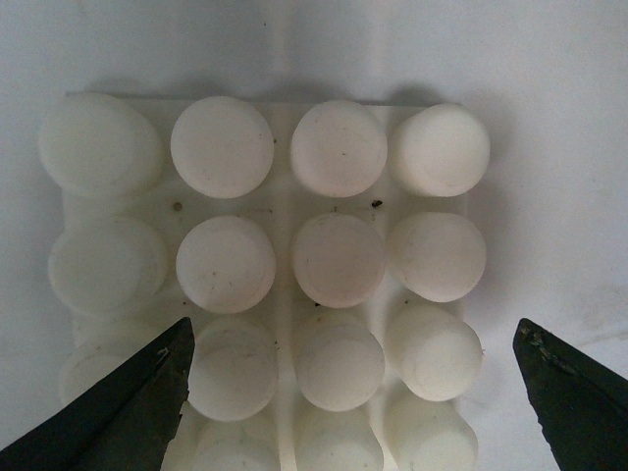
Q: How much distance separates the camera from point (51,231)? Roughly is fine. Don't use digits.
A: Twelve centimetres.
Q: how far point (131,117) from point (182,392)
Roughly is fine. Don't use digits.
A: Seven centimetres.
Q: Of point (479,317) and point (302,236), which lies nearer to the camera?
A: Point (302,236).
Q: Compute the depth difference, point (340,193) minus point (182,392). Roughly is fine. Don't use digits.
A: Two centimetres.
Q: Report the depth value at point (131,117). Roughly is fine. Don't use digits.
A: Ten centimetres.
